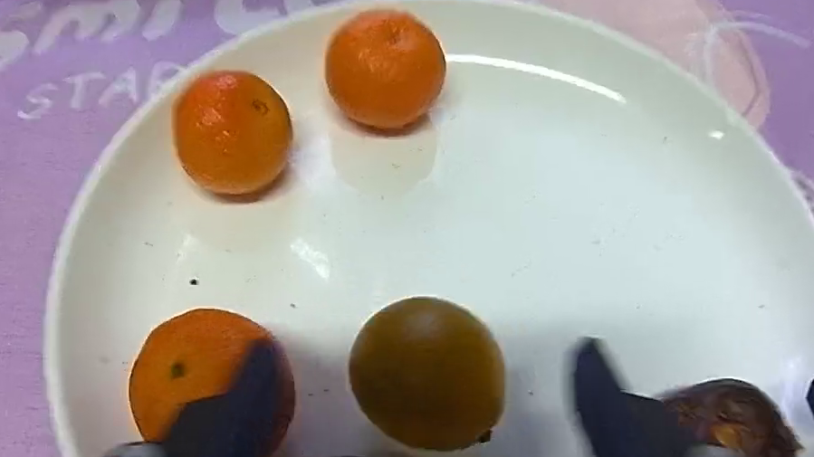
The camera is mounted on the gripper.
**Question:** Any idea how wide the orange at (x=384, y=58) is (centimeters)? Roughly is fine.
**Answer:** 4 cm

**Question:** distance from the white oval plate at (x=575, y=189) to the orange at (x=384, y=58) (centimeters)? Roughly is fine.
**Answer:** 9 cm

